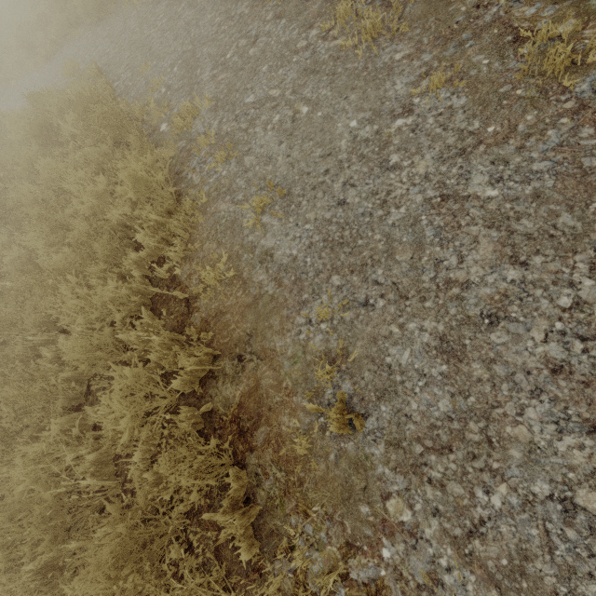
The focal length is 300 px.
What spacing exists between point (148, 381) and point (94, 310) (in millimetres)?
1083

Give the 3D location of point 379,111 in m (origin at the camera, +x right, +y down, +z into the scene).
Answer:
(0.79, -1.80, 2.87)

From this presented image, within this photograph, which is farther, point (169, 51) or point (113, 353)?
point (169, 51)

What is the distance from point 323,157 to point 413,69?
1150 millimetres

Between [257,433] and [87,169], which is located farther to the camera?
[87,169]

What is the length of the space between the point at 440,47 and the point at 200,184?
2.94m

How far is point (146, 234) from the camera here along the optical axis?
3658 mm

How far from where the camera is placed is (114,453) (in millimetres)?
3031

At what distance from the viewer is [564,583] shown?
1421 mm

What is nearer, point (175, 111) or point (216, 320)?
point (216, 320)

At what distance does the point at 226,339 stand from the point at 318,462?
1351 mm

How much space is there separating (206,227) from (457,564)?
11.7 feet

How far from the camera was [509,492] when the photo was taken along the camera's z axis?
1608mm

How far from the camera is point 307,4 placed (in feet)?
13.3

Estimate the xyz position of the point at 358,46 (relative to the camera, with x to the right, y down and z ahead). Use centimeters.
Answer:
(63, -266, 314)

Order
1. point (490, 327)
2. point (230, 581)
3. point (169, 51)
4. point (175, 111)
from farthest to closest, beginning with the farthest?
1. point (169, 51)
2. point (175, 111)
3. point (230, 581)
4. point (490, 327)

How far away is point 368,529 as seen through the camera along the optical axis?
185 cm

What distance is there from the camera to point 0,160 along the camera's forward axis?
654 cm

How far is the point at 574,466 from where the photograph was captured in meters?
1.53

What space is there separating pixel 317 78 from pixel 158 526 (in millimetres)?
4733

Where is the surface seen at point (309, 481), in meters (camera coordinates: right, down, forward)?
(0.08, 1.29, 2.10)

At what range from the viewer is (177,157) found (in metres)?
4.36

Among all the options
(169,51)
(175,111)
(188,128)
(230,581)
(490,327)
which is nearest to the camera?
(490,327)
